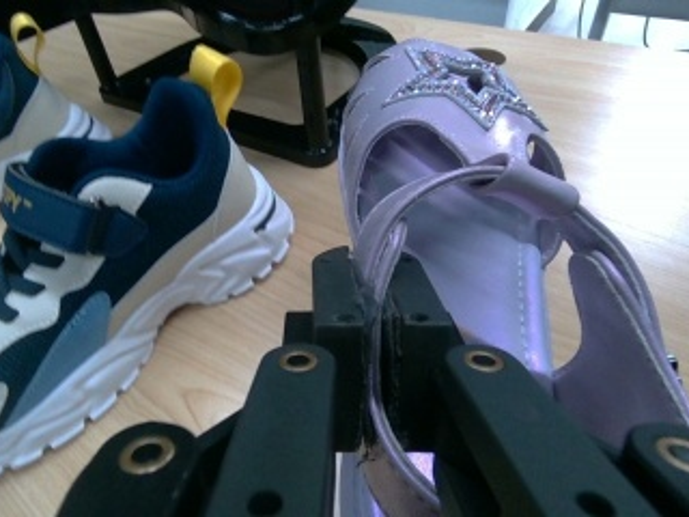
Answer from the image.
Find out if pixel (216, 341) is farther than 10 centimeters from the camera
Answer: Yes
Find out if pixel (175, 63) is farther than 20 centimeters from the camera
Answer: Yes
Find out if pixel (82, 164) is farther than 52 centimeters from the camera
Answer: No
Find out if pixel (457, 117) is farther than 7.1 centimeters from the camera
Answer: Yes
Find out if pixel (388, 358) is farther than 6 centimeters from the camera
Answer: Yes
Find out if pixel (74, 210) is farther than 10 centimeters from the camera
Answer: Yes
